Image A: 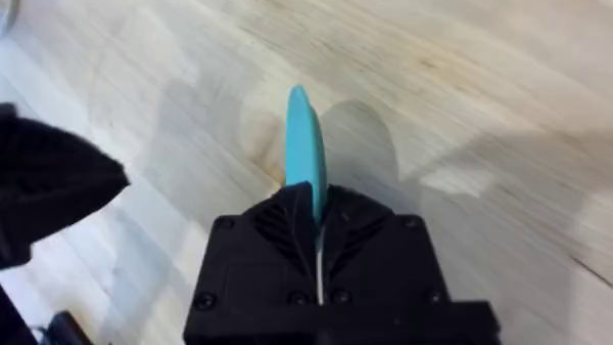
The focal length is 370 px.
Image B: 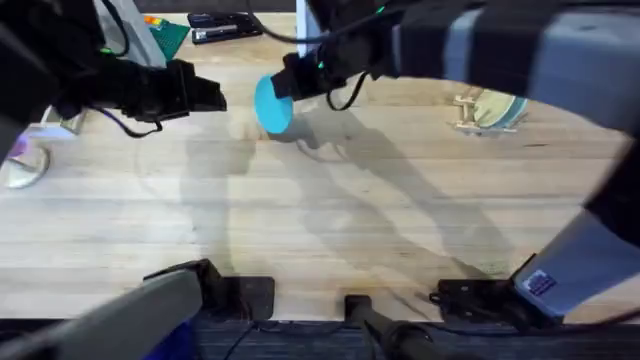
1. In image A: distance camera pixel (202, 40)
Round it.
36 centimeters
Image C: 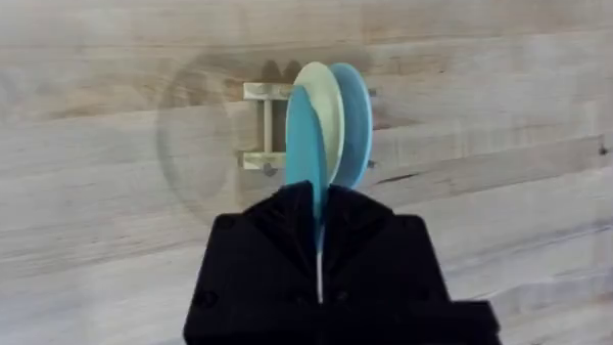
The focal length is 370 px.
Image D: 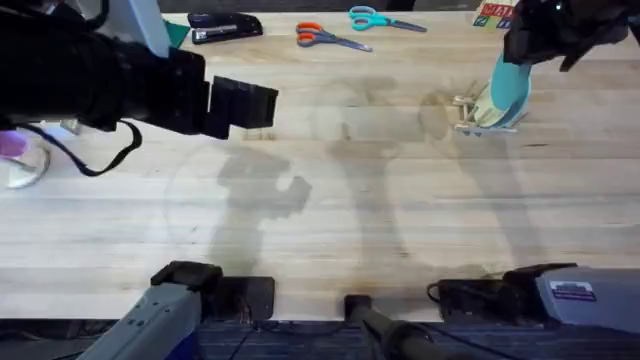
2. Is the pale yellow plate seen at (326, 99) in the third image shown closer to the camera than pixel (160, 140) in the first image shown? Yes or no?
Yes
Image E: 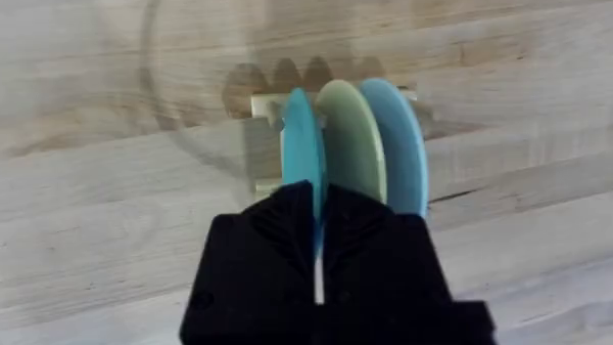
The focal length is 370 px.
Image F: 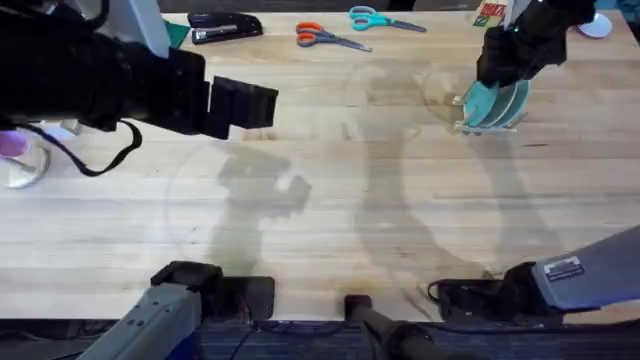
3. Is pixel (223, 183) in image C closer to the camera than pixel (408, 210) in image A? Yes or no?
No
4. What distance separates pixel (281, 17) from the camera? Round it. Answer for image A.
32 centimeters
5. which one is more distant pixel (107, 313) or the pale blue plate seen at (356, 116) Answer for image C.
Pixel (107, 313)
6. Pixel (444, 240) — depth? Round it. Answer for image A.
27 centimeters
